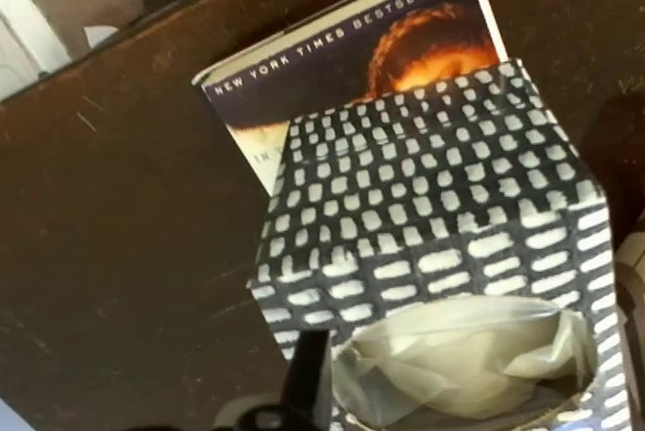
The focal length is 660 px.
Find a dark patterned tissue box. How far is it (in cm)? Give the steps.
Pixel: (437, 202)
Endpoints: (264, 314), (611, 245)
Size in the image = √((611 - 264)² + (314 - 245)²) = 354 px
Actual size ≈ 11.0 cm
Depth = focal length · actual size / size in the image = 660 · 11.0 / 354 = 20.5 cm
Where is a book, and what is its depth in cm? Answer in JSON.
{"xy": [409, 34], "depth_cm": 28.7}
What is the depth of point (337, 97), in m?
0.304
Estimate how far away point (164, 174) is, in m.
0.384
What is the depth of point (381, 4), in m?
0.280
